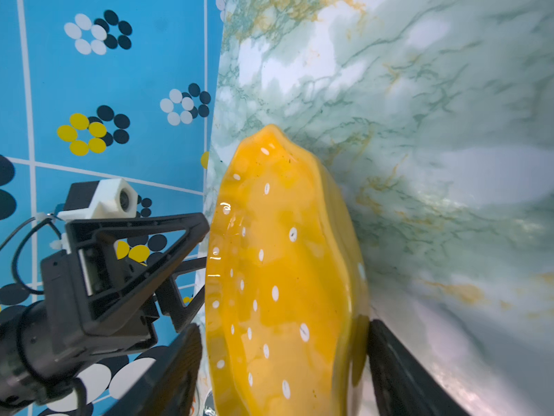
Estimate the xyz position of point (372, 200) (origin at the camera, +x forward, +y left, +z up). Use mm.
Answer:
(126, -53, 4)

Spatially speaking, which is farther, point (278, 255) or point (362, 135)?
point (278, 255)

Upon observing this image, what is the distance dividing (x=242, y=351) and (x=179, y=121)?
0.303 metres

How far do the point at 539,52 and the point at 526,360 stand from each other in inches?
4.02

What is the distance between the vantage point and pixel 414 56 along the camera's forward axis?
108mm

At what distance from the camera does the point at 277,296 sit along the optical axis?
163 mm

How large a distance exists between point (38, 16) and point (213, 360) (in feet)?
1.174

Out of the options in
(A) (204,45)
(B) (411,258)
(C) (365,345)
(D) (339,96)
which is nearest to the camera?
(C) (365,345)

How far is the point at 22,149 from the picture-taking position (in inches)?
10.33

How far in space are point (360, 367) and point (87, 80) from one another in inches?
14.67

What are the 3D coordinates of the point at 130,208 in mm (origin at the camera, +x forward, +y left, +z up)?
(233, 145, -1)

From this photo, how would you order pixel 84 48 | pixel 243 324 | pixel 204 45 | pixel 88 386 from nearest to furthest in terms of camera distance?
pixel 243 324, pixel 84 48, pixel 204 45, pixel 88 386

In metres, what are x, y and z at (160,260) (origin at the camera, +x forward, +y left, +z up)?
(0.150, 0.074, -0.031)

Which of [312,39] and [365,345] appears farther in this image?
[312,39]

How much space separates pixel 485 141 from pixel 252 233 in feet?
0.510

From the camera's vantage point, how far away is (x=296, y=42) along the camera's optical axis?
17.1 centimetres

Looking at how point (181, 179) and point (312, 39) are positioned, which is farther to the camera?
point (181, 179)

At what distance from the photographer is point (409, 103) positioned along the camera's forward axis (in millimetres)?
111

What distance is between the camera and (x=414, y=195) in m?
0.110

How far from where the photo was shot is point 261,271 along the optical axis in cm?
18.2

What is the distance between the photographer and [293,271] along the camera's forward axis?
0.495 ft

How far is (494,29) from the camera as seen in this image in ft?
0.281

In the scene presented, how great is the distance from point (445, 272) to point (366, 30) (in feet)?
0.410
